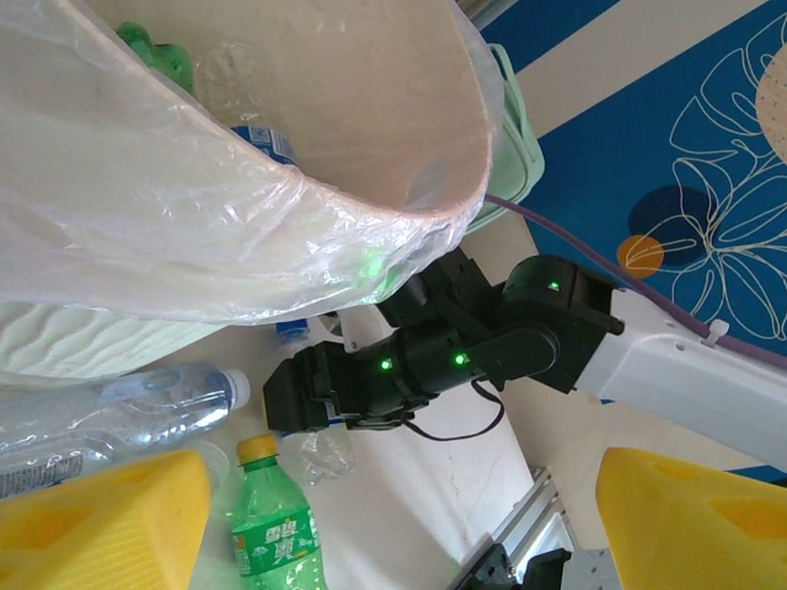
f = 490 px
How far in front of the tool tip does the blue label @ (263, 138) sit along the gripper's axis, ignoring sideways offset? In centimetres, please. approx. 23.2cm
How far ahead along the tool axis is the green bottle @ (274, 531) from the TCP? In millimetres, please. approx. 167mm
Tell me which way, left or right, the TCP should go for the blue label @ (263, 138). left
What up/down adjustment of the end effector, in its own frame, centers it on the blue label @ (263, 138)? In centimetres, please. up by 3.1cm
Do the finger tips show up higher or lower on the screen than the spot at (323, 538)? higher
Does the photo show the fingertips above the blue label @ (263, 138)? no
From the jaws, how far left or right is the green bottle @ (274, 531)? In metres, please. left by 0.089m
